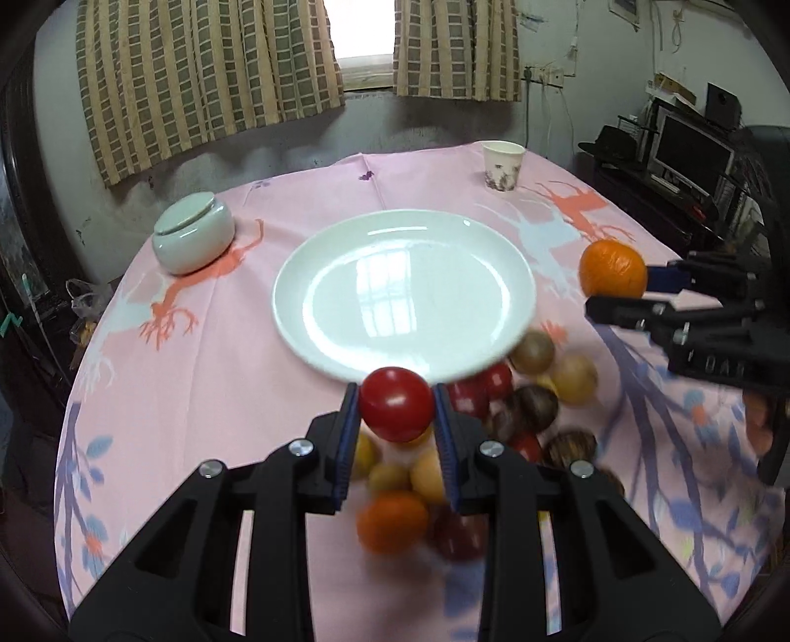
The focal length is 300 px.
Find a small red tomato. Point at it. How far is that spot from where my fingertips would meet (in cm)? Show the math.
Where the fingertips would meet: at (394, 392), depth ≈ 13.1 cm
Small red tomato: at (396, 410), depth ≈ 10.6 cm
Forward = object depth - fingertip depth = 10.6 - 13.1 = -2.5 cm
Right of the fingertips ≈ 0.1 cm
Down from the fingertips ≈ 0.0 cm
Straight-line distance = √(forward² + right² + down²) = √((-2.5)² + 0.1² + 0.0²) = 2.5 cm
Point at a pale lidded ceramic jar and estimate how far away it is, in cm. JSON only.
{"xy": [193, 232], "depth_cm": 33.6}
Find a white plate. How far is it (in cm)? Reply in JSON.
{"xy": [345, 267], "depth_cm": 33.7}
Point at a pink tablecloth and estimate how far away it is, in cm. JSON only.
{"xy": [197, 375], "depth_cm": 24.6}
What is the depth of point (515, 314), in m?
0.258
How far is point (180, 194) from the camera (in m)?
0.847
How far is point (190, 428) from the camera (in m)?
0.208
